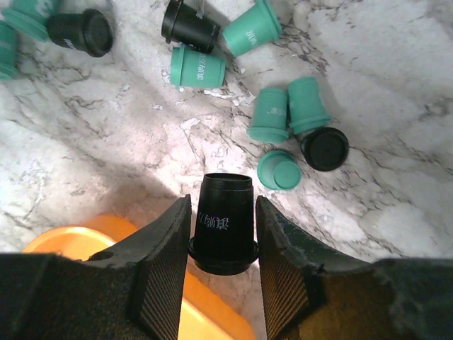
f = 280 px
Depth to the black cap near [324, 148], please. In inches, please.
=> Its depth is about 8.7 in.
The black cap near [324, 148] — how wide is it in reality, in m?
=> Looks like 0.036 m.
